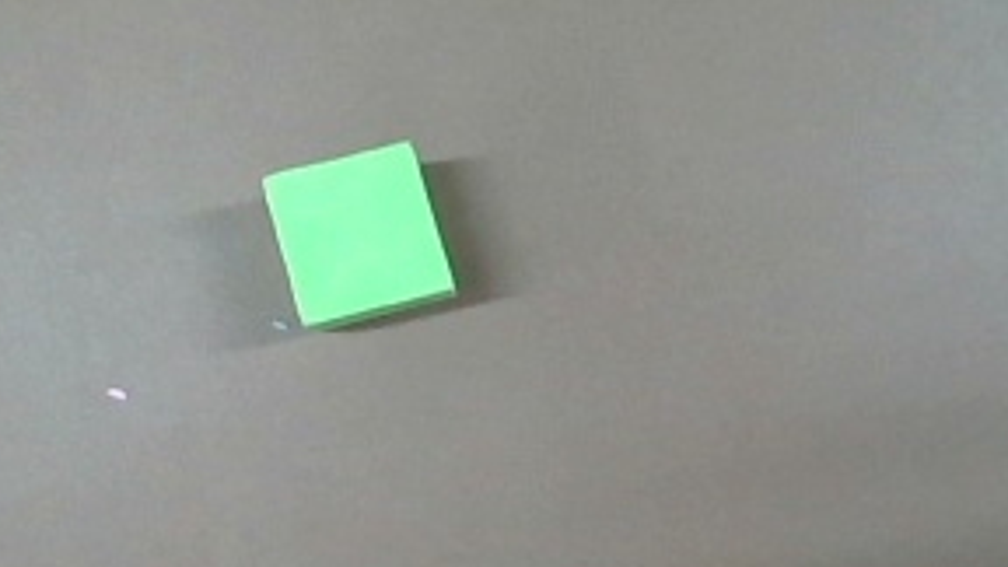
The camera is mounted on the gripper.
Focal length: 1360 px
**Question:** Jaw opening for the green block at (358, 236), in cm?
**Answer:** ~5.7 cm

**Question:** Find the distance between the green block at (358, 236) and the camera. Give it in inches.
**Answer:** ~20.3 in

